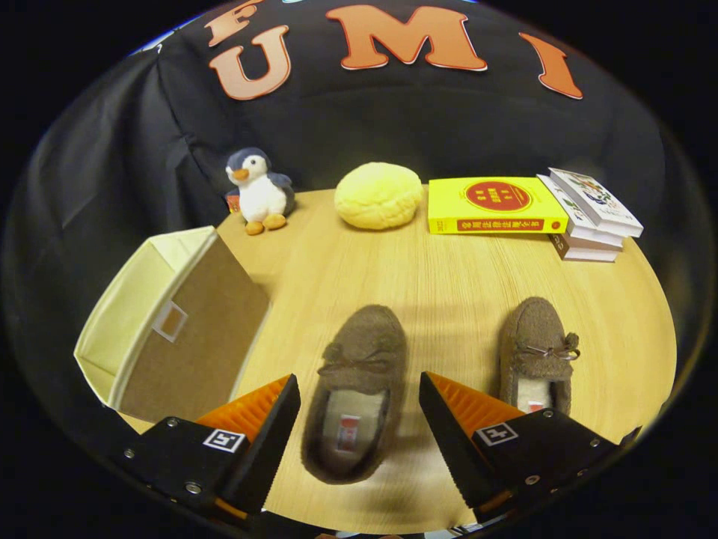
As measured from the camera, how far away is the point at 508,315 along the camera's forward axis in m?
0.288

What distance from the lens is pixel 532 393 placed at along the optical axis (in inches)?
5.89

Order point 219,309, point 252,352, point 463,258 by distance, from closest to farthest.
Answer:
point 219,309, point 252,352, point 463,258

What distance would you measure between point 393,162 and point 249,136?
20.05 inches

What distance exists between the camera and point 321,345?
31.3cm

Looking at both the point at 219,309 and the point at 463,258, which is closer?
the point at 219,309

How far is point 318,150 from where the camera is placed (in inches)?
25.98

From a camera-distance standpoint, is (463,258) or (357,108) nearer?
(463,258)

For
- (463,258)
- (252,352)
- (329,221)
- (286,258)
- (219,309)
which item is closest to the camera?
(219,309)

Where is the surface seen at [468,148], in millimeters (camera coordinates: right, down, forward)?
(281, -360, 515)

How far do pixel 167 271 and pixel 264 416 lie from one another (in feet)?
1.314

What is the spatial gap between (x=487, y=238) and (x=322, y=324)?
0.335 metres

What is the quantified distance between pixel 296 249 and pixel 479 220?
0.355 meters

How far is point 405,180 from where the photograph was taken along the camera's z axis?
411 millimetres

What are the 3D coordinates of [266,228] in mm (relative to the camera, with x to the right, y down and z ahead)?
(-228, -117, 570)

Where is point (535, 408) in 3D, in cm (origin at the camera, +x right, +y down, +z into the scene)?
(15.7, 13.7, 13.8)

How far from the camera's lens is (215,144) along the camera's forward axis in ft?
2.326

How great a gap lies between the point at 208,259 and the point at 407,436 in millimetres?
325

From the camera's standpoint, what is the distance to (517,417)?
6.6cm

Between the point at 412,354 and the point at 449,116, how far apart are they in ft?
1.977

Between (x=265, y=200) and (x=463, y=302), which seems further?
(x=265, y=200)

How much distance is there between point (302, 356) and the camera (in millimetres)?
303

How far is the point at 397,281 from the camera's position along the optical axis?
1.227 ft
